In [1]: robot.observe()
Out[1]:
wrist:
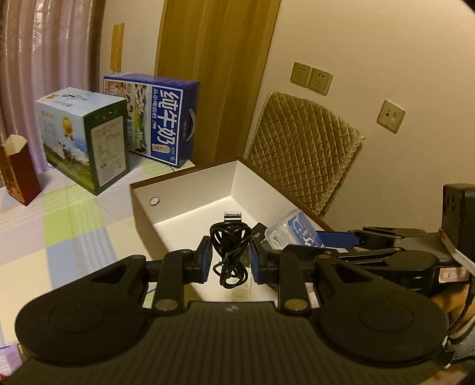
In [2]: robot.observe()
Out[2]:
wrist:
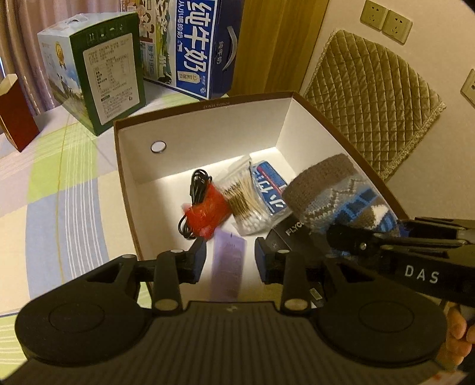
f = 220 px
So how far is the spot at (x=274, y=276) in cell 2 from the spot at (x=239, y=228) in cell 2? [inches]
6.6 inches
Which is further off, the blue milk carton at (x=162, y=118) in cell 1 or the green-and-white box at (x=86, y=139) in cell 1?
the blue milk carton
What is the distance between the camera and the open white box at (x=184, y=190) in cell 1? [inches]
16.7 inches
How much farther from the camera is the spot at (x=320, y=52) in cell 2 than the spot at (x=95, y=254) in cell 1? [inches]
12.2 inches
